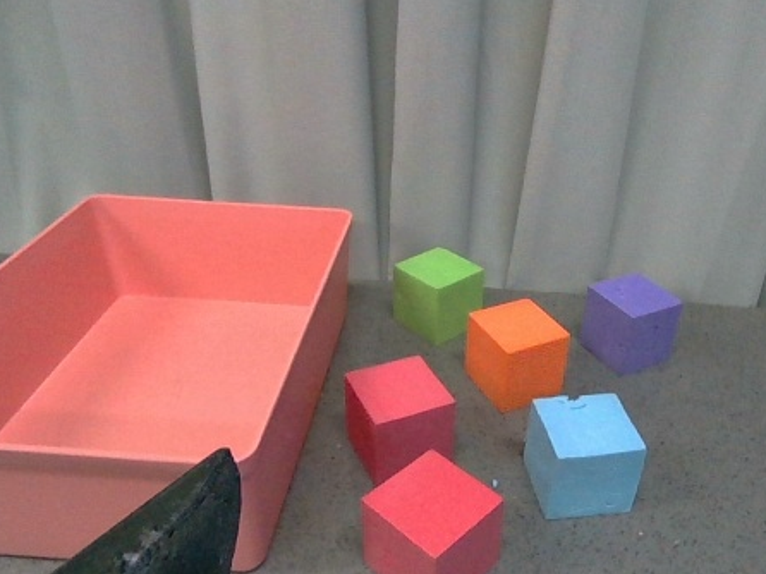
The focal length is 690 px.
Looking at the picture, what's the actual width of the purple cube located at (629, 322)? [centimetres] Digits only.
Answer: 8.1
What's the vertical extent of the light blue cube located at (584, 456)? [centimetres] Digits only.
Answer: 6.0
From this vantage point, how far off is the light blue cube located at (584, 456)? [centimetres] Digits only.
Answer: 43.4
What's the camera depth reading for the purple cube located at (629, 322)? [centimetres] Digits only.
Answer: 58.0
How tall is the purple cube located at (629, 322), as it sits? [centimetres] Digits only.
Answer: 6.3
